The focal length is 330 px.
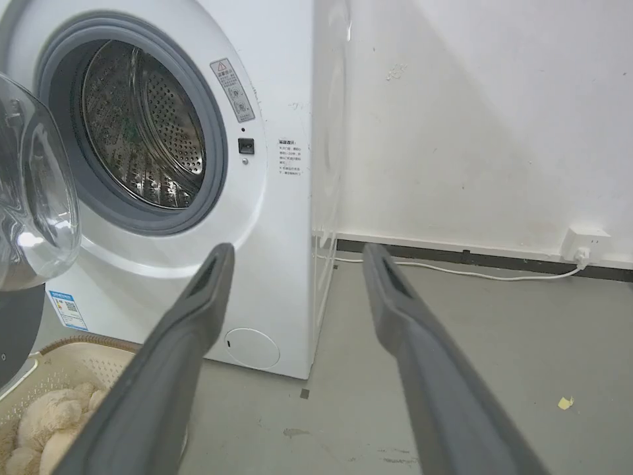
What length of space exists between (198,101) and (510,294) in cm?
91.8

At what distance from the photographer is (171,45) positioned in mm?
400

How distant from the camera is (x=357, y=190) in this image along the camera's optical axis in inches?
38.71

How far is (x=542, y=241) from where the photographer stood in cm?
96.7

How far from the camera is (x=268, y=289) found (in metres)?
0.539

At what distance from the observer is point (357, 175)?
3.154 ft

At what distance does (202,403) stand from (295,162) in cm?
50.0

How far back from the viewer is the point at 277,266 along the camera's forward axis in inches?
20.13

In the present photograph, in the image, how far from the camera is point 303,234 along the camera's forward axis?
0.474 metres

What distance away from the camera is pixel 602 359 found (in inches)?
28.97

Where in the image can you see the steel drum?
[147,132]

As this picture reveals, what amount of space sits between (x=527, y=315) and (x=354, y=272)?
0.453 metres

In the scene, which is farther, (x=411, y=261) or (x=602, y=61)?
(x=411, y=261)

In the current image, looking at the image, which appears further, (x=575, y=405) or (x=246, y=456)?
(x=575, y=405)

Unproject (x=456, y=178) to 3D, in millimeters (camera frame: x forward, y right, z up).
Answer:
(921, 384, 164)

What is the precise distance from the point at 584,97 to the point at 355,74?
0.540m

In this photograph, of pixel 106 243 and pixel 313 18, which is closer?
pixel 313 18

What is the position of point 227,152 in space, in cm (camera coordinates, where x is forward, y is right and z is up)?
(46.0, -13.0, 12.5)
